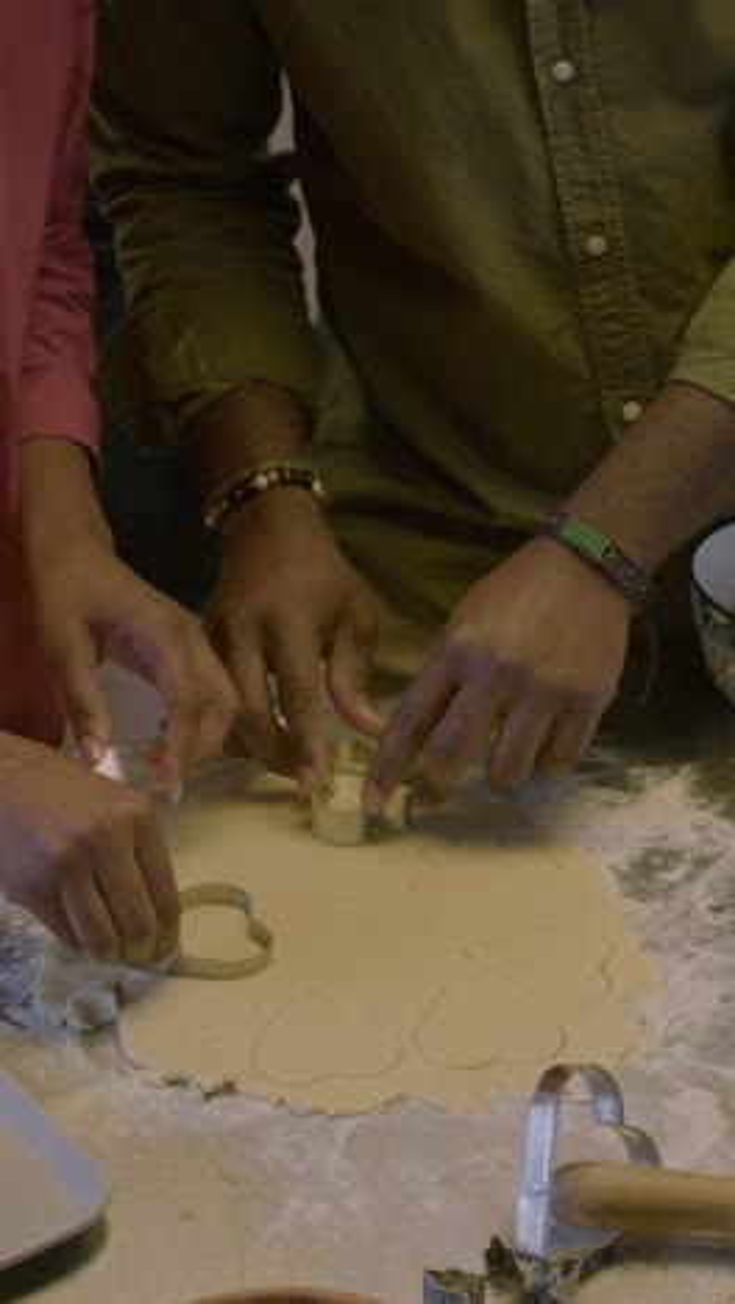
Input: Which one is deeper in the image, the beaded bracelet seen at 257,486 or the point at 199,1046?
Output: the beaded bracelet seen at 257,486
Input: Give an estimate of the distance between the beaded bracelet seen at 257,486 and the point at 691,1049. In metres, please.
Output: around 0.47 m
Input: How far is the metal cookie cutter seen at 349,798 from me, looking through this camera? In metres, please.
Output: around 1.55 m
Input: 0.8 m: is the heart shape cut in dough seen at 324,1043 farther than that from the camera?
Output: yes
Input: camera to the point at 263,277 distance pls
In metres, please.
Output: around 1.76 m
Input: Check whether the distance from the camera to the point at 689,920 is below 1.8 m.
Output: yes
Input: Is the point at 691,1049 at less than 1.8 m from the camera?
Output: yes
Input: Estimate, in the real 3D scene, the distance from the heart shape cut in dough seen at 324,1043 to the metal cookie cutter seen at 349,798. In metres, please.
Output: around 0.21 m
